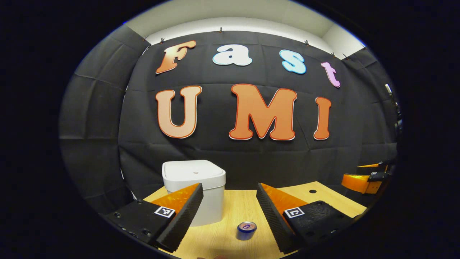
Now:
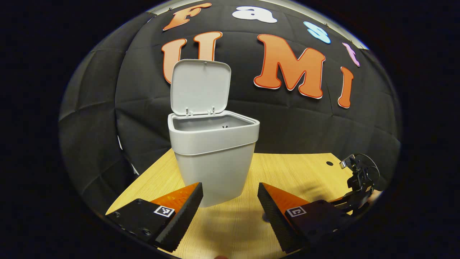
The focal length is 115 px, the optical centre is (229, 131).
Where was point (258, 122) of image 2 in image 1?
[225, 173]
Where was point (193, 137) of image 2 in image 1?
[176, 185]
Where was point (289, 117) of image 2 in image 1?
[263, 160]
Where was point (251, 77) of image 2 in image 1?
[227, 131]
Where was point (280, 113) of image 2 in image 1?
[254, 158]
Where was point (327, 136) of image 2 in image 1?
[307, 169]
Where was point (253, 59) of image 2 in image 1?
[228, 114]
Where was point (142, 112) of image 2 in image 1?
[142, 153]
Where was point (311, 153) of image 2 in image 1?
[293, 186]
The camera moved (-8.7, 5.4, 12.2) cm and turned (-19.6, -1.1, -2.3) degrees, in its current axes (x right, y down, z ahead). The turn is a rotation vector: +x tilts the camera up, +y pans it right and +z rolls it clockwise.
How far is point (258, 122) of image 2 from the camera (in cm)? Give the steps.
Match in image 1: (225, 173)
Lens distortion: too large to triangulate
Estimated depth ≈ 28.1 cm
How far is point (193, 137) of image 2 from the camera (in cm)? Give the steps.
Match in image 1: (176, 185)
Lens distortion: too large to triangulate
Estimated depth ≈ 19.7 cm
